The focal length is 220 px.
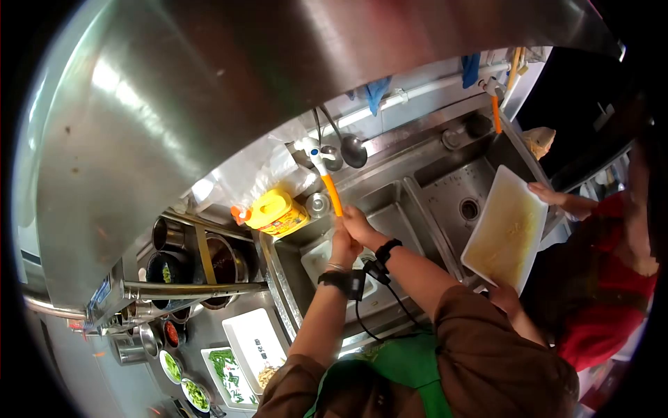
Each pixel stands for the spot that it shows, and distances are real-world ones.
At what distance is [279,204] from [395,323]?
535 millimetres

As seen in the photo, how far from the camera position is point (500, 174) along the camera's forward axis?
0.507m

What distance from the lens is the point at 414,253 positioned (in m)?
0.434

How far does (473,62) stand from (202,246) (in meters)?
0.866

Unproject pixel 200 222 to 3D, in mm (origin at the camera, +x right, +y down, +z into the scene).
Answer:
(-399, 37, 524)

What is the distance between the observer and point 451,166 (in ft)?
3.238

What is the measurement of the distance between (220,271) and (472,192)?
46.13 inches

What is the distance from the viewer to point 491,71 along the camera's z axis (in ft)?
1.475

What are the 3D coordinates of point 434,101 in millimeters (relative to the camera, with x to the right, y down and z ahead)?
(323, -364, 600)

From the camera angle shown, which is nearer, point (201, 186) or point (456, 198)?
point (201, 186)

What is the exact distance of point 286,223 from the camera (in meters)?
0.642

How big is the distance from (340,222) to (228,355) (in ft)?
2.663

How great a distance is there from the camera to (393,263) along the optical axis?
1.437ft

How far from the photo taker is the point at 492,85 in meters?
0.410

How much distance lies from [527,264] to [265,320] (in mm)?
880

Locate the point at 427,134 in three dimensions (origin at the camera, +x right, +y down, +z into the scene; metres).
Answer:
(0.315, -0.266, 0.681)

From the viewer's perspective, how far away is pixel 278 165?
482 mm

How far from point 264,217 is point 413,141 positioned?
547 millimetres

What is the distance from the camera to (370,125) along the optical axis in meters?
0.592
